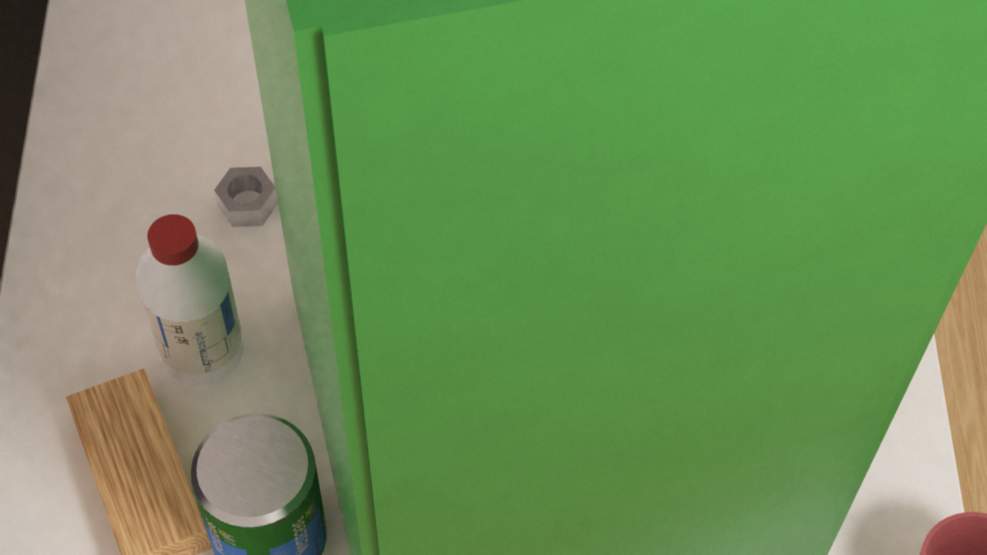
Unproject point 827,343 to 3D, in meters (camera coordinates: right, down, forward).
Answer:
(0.152, 0.030, 0.770)

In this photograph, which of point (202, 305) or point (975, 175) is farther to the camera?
point (202, 305)

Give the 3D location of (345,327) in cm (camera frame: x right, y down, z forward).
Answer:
(-5.8, 2.0, 66.0)

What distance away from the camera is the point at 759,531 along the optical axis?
3.133 ft

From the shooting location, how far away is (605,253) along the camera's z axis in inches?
25.73

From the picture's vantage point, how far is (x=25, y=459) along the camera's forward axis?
3.687ft

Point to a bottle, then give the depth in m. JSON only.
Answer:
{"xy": [190, 302], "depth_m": 1.068}

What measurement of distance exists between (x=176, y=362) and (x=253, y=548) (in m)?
0.171

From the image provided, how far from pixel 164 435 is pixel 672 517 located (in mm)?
368

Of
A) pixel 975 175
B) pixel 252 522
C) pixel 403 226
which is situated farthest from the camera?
pixel 252 522

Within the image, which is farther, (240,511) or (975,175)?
(240,511)

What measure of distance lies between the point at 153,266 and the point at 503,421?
38.2 cm

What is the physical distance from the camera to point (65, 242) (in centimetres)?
121.4

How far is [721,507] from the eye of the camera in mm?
910

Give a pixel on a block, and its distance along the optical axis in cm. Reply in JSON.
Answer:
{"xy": [137, 469], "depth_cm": 108.8}

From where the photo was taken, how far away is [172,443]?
1.098 meters

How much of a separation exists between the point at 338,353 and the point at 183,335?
0.444 meters

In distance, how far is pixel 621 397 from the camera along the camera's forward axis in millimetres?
764

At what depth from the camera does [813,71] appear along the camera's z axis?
584 mm
